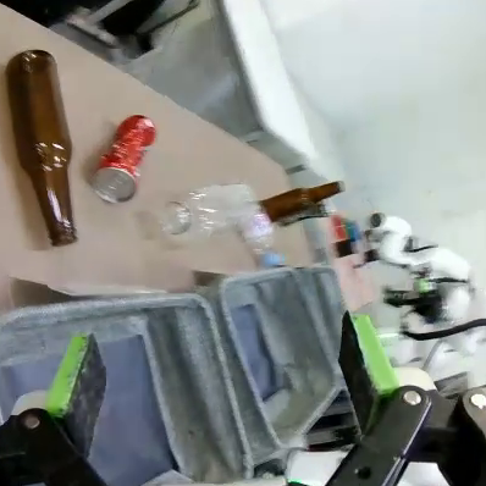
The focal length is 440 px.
(1) Tell me the width of the crushed red can in the real world. Use a full sentence.
Solution: From the image, the width of the crushed red can is estimated at 0.045 metres.
